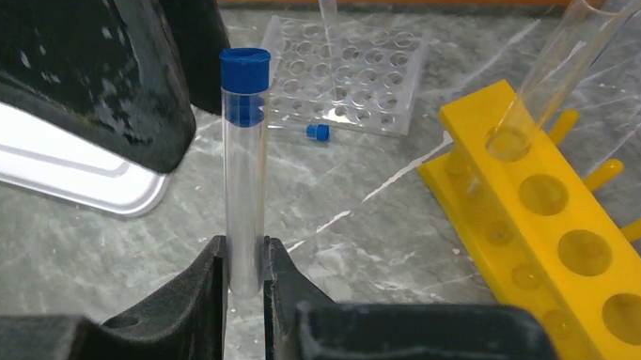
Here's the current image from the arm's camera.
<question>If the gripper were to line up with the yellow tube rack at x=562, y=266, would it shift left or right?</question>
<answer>Right</answer>
